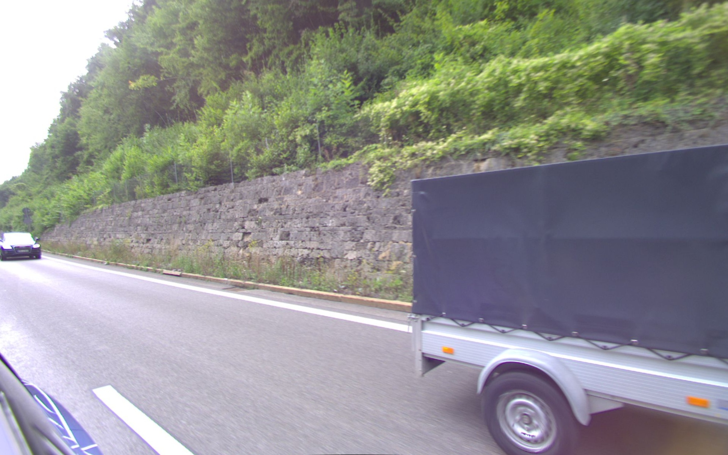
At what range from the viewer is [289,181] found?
1159 cm

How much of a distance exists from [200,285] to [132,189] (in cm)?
1701

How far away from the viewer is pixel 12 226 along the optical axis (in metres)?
63.4

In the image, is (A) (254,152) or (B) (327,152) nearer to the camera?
(B) (327,152)

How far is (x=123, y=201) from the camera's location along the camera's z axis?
24.7 meters

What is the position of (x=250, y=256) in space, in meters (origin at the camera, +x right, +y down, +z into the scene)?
(-3.21, 0.87, 11.29)

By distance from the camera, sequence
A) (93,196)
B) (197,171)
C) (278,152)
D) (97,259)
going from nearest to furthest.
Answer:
(278,152) < (197,171) < (97,259) < (93,196)

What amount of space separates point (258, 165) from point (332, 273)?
6.00 meters

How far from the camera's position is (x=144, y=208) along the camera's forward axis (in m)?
19.8

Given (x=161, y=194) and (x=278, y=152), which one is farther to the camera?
(x=161, y=194)

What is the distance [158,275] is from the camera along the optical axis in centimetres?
1362

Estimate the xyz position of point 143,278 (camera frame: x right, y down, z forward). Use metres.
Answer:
(-7.25, 1.73, 12.78)

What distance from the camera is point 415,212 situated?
308cm

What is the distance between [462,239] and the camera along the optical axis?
275 centimetres

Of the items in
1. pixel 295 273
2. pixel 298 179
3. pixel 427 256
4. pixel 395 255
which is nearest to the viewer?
pixel 427 256

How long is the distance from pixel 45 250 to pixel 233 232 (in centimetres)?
2912

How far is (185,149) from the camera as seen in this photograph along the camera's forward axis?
17618mm

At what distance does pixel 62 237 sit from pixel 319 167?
32.2 metres

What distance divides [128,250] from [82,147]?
7248cm

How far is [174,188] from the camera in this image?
1838 cm

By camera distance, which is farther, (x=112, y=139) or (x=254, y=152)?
(x=112, y=139)

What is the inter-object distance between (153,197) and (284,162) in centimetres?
1128

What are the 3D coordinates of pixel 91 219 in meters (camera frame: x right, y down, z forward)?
(-19.03, -0.45, 26.93)
